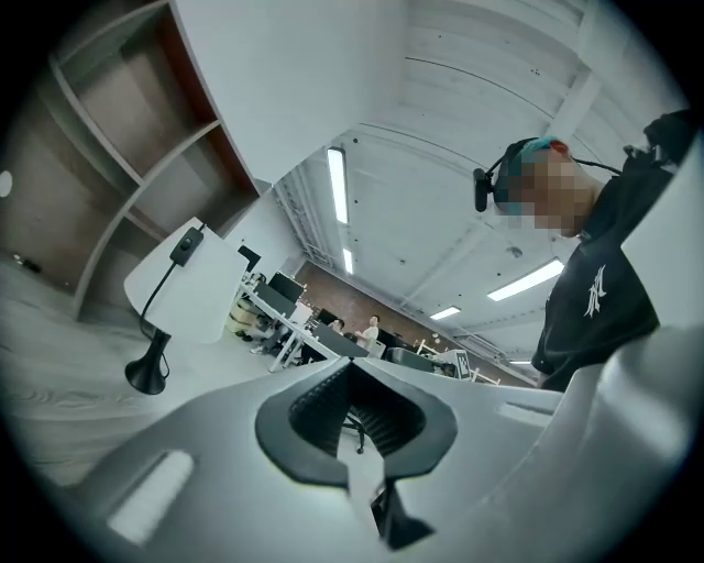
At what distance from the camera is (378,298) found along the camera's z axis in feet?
16.00

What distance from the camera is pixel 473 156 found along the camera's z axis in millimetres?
1241

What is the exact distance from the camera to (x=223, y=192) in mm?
468

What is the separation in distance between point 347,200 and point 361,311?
327.6cm

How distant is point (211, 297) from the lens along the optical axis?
10.28 inches

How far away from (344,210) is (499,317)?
4048mm

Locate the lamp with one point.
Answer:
(175, 288)

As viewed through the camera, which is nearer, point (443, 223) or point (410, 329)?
point (443, 223)

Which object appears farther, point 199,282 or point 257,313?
point 257,313

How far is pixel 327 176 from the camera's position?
2588mm

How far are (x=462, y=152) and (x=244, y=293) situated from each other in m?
3.59

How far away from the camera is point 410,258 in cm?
332.4

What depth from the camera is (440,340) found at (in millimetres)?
4502

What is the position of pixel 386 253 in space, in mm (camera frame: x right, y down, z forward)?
(773, -573, 3625)

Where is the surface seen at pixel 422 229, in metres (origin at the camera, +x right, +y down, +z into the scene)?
(1.148, -0.809, 2.510)

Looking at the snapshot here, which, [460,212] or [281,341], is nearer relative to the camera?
[460,212]

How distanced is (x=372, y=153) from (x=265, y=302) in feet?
8.54

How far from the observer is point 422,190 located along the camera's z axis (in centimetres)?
196.0
